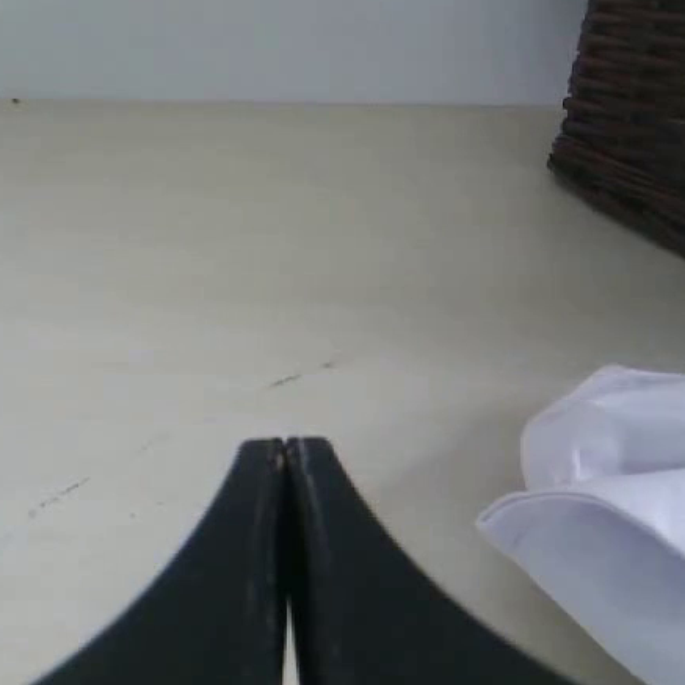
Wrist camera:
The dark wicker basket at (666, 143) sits 427 mm from the gripper's fingertips.
